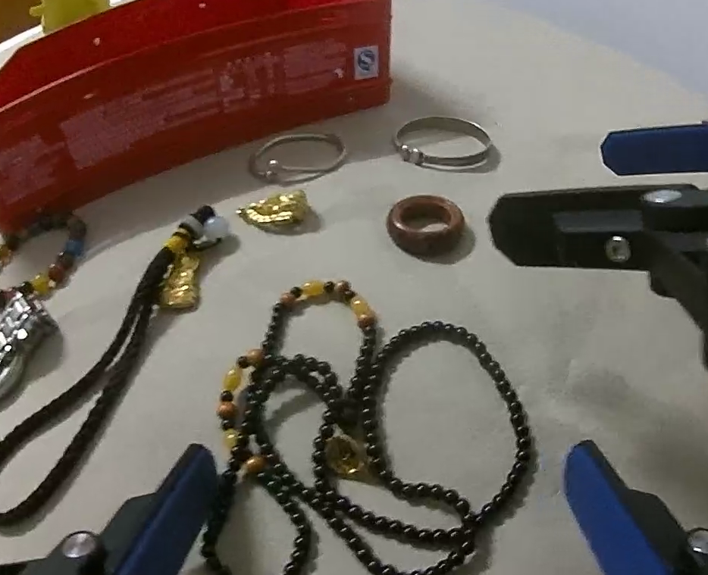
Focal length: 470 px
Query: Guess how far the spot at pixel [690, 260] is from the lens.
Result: 58 millimetres
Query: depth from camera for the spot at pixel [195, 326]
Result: 150 millimetres
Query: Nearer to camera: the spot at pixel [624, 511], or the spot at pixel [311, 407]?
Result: The spot at pixel [624, 511]
